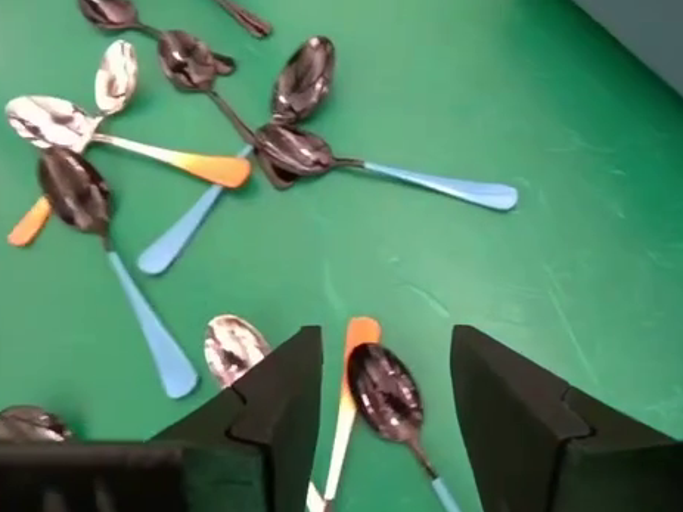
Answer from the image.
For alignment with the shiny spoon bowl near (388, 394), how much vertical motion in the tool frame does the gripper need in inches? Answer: Down 3.6 inches
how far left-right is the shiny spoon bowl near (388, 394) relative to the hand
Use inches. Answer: Right 0.6 inches
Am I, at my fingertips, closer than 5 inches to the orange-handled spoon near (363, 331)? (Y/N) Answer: N
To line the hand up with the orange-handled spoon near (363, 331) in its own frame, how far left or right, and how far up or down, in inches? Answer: Right 0.2 inches; down 2.9 inches
